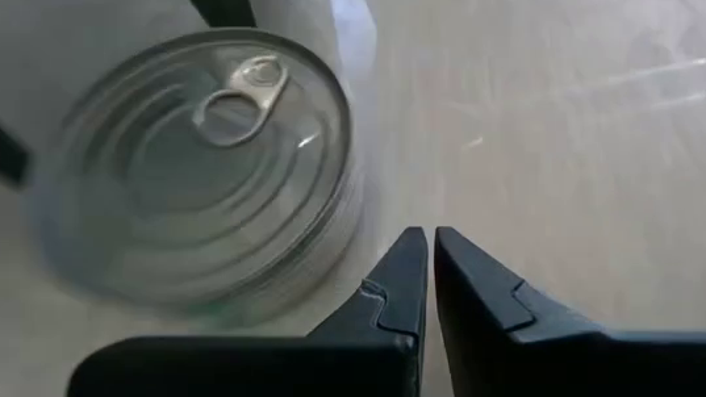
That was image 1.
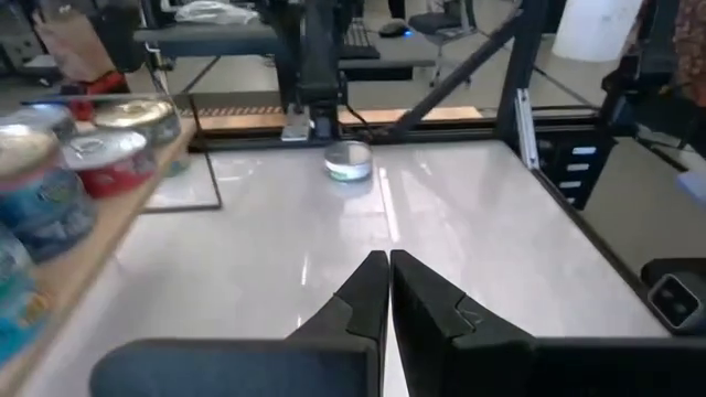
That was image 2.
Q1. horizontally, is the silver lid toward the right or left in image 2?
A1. left

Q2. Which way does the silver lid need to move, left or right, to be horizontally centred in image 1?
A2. right

